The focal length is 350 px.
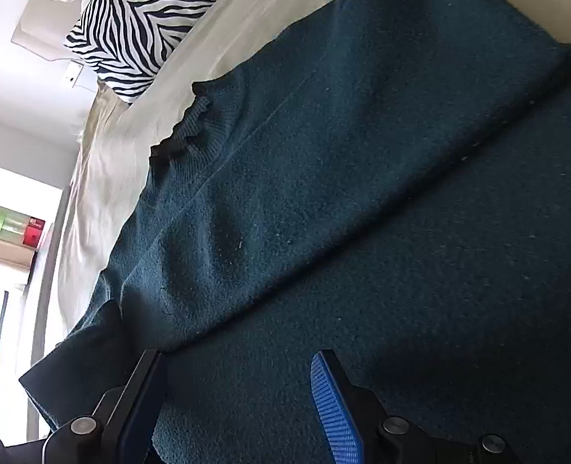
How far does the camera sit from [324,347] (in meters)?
0.146

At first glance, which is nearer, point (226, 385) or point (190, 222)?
point (226, 385)

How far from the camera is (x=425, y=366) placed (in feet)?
0.371

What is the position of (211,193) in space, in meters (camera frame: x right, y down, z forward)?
(-0.052, -0.028, 0.246)

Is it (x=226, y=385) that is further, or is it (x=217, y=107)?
(x=217, y=107)

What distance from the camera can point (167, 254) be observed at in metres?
0.262

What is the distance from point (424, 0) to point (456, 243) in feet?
0.462

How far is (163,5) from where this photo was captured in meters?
0.536

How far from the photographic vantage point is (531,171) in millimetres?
105

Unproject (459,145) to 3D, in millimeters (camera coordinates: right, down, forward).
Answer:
(72, -36, 128)

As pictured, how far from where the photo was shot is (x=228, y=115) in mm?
268

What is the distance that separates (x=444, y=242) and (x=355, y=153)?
6.1 cm

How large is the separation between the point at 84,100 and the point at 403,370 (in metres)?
2.258

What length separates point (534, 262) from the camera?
0.317 ft

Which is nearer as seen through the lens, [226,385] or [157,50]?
[226,385]

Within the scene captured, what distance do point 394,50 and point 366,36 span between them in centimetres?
2.2

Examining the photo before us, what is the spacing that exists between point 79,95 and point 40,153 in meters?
0.463

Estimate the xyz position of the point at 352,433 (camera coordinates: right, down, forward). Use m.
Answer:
(0.018, 0.048, 0.073)

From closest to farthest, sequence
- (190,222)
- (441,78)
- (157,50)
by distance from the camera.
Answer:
(441,78) → (190,222) → (157,50)

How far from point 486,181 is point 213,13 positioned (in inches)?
20.41

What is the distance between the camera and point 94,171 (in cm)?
67.3

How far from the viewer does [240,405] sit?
0.539 feet

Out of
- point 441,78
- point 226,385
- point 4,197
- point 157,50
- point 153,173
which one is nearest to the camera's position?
point 441,78
